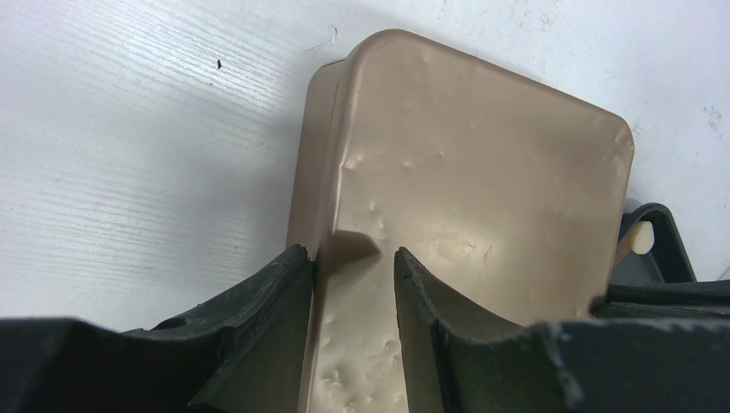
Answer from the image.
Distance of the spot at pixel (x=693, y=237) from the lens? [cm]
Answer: 41.3 cm.
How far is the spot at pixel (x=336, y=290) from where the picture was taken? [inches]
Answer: 5.9 in.
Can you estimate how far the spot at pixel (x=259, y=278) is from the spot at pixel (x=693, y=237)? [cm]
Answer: 50.5 cm.
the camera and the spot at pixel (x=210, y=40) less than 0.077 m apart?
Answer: No.
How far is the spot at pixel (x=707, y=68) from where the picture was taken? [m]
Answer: 0.347 m.
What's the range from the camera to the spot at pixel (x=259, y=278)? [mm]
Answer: 106 mm.
